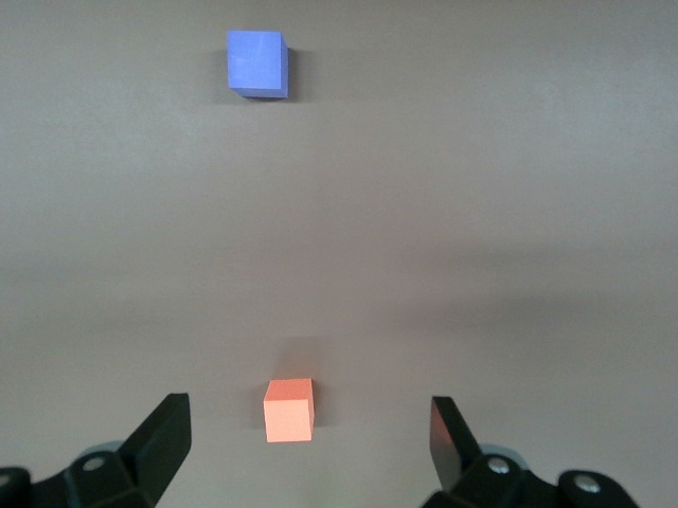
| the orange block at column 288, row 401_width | 6 centimeters |
